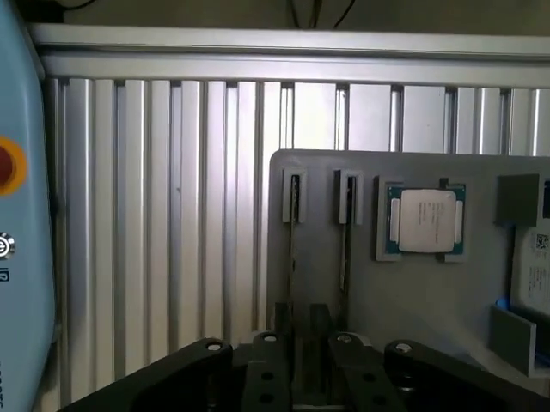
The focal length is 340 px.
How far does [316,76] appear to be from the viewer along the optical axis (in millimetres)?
242

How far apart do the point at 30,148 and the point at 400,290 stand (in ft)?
0.854

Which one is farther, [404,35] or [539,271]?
[404,35]

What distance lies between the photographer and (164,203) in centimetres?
24.5

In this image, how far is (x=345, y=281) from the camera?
0.731ft

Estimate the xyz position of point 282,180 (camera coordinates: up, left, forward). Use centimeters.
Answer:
(2.0, -0.6, 23.7)

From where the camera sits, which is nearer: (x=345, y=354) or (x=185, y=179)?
(x=345, y=354)

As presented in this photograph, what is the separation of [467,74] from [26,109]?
0.974ft

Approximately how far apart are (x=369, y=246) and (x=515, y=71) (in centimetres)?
16.7

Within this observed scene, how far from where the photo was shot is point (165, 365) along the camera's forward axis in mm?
88

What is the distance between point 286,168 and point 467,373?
15.3 cm

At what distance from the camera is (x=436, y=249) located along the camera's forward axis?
226mm

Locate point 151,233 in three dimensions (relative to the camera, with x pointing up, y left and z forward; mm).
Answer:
(-17, 89, 246)

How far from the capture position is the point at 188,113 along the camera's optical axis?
24.3 centimetres

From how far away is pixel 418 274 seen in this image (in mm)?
240

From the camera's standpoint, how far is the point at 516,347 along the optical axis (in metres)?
0.215

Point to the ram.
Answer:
[292, 249]

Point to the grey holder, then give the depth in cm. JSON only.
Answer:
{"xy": [412, 310], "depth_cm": 24.1}

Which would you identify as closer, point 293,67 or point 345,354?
point 345,354
